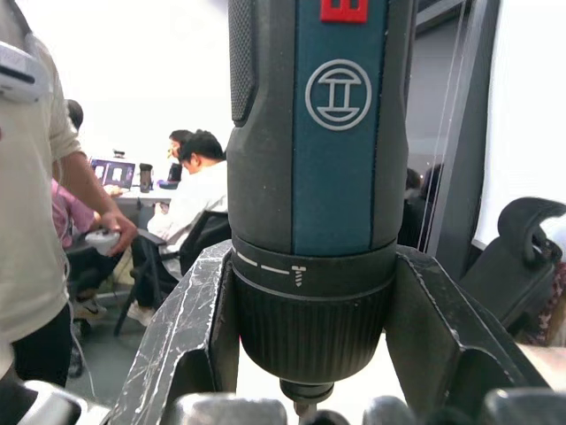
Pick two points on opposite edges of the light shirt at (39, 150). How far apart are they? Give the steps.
Real size ≈ 53.1 cm
Endpoints: (39, 43), (39, 328)
Size in pixels = 328 − 43 = 285 px
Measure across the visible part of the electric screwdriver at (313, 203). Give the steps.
Real size ≈ 3.7 cm
Endpoints: (228, 203), (403, 205)
Size in pixels = √((403 − 228)² + (205 − 203)²) = 175 px
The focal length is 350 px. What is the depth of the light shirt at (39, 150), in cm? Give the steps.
Distance from the camera = focal length × real size ÷ size in pixels = 350 × 53.1 ÷ 285 = 65.2 cm
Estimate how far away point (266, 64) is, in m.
0.063
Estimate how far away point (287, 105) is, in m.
0.064
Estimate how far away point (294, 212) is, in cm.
6.7
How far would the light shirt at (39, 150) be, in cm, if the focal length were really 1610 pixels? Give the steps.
Distance from the camera = focal length × real size ÷ size in pixels = 1610 × 53.1 ÷ 285 = 300.0 cm
